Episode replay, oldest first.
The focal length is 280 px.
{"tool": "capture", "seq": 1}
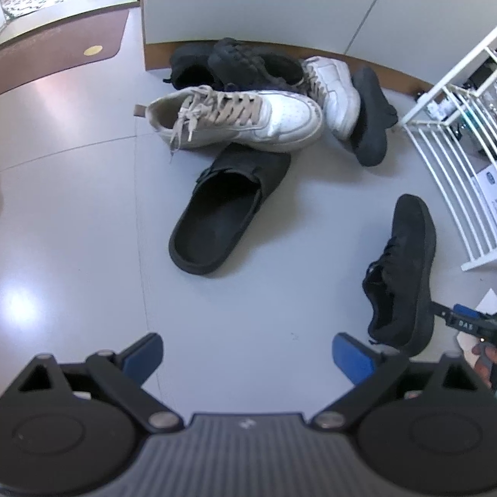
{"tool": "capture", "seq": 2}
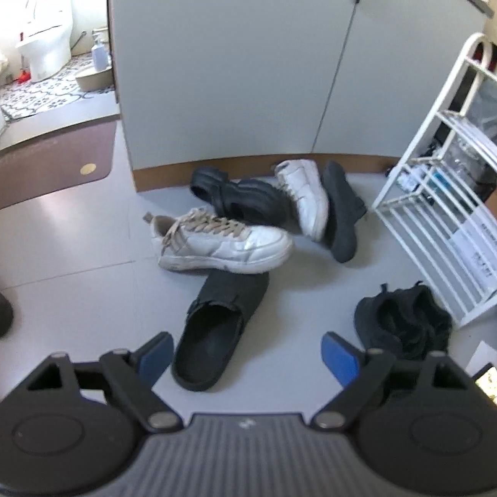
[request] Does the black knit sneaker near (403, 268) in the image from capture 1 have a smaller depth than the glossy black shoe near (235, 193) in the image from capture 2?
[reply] yep
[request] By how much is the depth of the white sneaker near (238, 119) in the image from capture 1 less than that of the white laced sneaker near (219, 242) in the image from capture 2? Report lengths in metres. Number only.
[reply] 0.140
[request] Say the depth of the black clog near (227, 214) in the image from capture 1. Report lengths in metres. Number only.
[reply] 0.428
